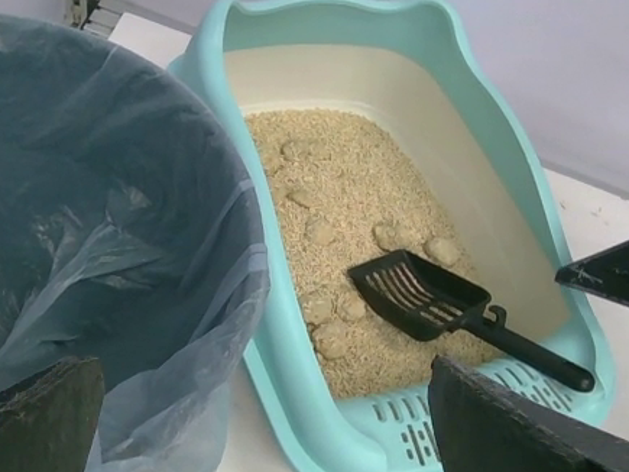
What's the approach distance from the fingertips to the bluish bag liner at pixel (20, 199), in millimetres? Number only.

194

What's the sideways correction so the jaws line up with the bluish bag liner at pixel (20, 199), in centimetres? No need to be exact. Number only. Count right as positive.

-16

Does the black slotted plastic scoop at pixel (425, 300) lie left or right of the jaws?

right

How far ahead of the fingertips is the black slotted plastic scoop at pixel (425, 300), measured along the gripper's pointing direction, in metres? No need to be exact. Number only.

0.28

